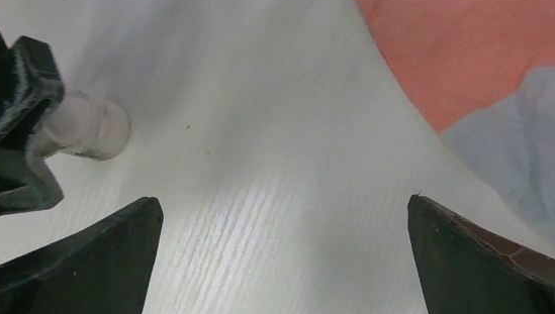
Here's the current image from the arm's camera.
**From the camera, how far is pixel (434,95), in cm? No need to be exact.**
Depth: 23 cm.

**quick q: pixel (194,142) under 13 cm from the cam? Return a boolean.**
False

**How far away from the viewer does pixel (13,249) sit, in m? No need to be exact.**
About 0.28 m.

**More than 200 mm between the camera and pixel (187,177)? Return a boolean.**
True

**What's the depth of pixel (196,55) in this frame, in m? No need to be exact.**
Roughly 0.27 m.

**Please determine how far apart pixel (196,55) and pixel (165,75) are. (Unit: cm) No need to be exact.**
Straight line: 2 cm.

